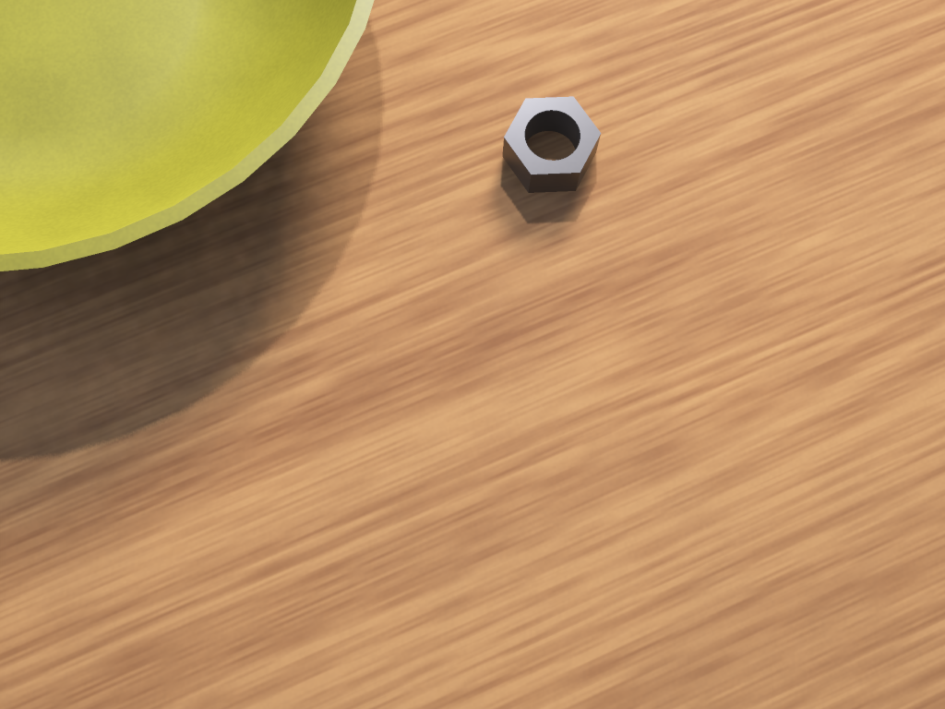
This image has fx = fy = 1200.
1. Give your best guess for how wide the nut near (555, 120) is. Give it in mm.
18
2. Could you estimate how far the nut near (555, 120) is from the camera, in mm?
233
